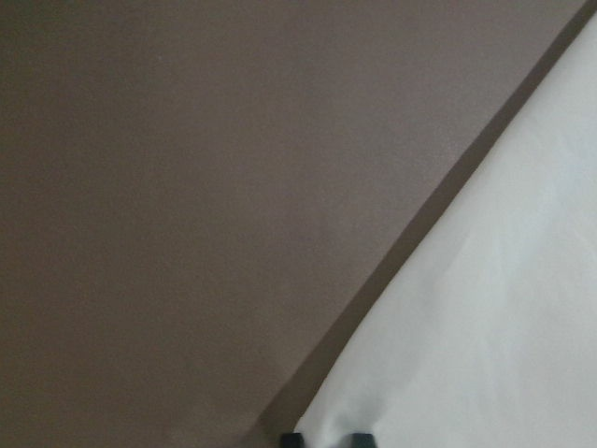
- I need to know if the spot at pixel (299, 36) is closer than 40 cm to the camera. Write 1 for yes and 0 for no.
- 1
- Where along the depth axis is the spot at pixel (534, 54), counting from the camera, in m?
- About 0.208 m
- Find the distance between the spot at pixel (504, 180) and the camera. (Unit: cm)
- About 19.8 cm
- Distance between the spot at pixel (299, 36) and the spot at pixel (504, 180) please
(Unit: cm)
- About 11.1 cm
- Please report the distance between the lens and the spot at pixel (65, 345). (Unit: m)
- About 0.135 m
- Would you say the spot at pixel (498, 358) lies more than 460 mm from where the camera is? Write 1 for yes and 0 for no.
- 0
